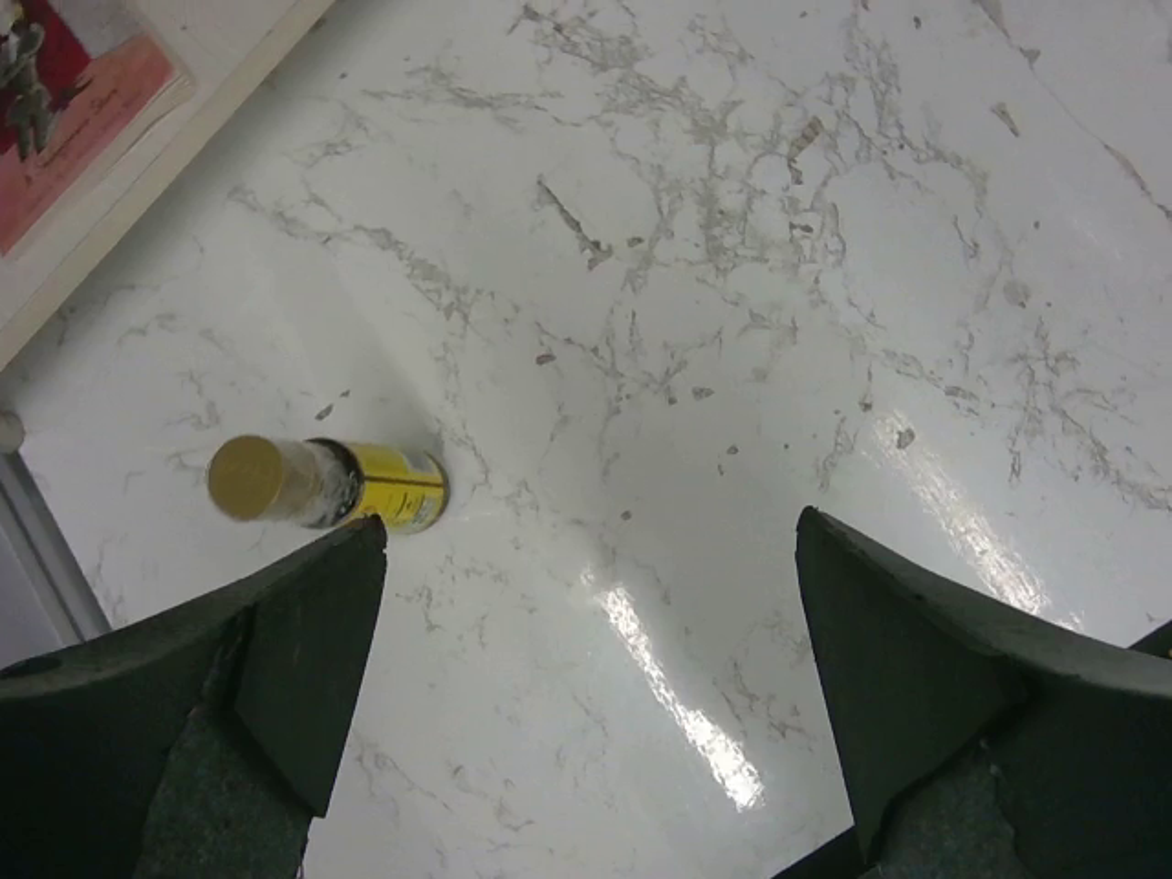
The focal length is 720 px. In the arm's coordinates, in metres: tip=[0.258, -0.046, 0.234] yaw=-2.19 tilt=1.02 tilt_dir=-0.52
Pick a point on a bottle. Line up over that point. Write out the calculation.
Bottle: pixel (315, 484)
Spot straight below the gripper: (665, 535)
Gap right in the image ≈ -0.117 m
Gap up in the image ≈ 0.019 m
Image right, in the arm's axes = (cos(yaw), sin(yaw)) = (cos(-2.19), sin(-2.19)) = (-0.580, -0.814)
Image up, in the arm's axes = (-sin(yaw), cos(yaw)) = (0.814, -0.580)
Move = gap right × image right + gap up × image up = -0.117 × (-0.580, -0.814) + 0.019 × (0.814, -0.580) = (0.083, 0.084) m
Goal = tip + move = (0.258, -0.046) + (0.083, 0.084) = (0.341, 0.038) m
Length of the move = √(0.083² + 0.084²) = 0.118 m
Lined up before moving (within 0.02 m)? 0.118 ≥ 0.02, so no
